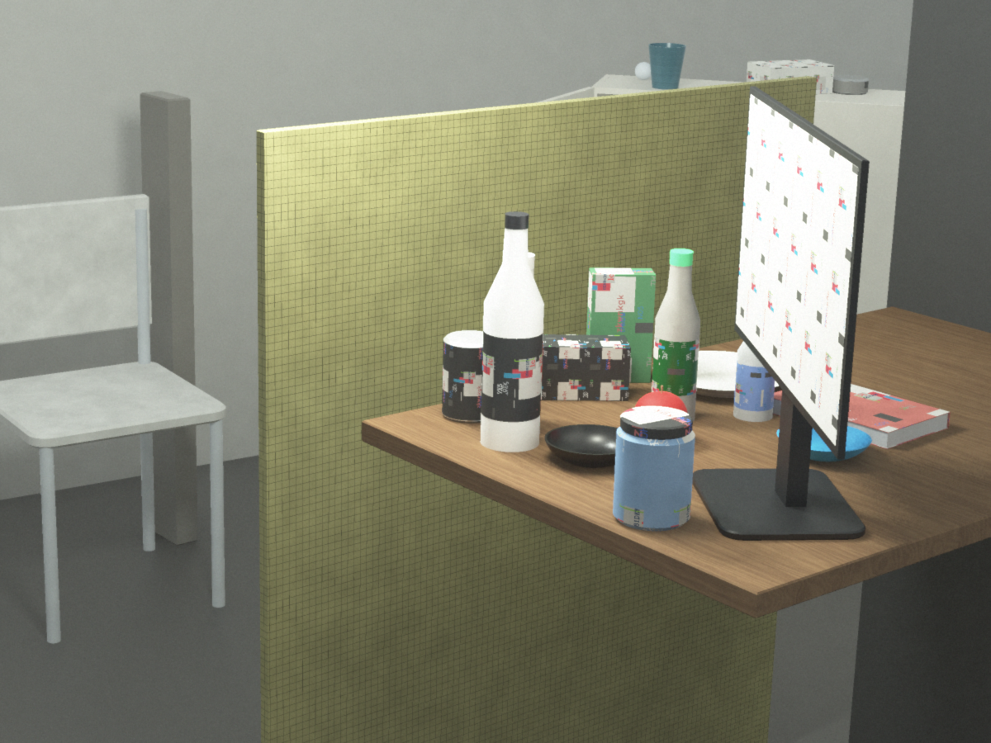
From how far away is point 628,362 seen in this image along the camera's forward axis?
105.39 inches

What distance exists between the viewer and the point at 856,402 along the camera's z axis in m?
2.638

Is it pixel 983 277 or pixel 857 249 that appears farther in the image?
pixel 983 277

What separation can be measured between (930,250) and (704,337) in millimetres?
401

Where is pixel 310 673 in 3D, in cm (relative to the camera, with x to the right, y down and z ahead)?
(-27.7, 45.3, 291.3)

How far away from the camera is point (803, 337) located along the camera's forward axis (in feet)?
7.064

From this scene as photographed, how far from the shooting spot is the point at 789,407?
2.256 m

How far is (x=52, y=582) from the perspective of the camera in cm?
403.5

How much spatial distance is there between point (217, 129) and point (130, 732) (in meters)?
1.808

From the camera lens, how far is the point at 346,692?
9.735ft

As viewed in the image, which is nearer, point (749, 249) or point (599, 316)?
point (749, 249)

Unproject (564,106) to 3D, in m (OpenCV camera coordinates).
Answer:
(0.105, -0.405, 2.967)

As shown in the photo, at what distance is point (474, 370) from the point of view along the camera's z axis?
2554 millimetres

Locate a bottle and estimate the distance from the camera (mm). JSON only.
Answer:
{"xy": [512, 348], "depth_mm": 2432}

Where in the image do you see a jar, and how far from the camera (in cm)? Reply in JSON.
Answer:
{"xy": [653, 468], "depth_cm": 218.9}

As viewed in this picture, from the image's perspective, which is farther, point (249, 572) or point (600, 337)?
point (249, 572)

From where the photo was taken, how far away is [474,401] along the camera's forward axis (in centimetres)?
256.7

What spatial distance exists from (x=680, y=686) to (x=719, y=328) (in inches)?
25.99

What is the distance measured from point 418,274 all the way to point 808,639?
171.3 cm
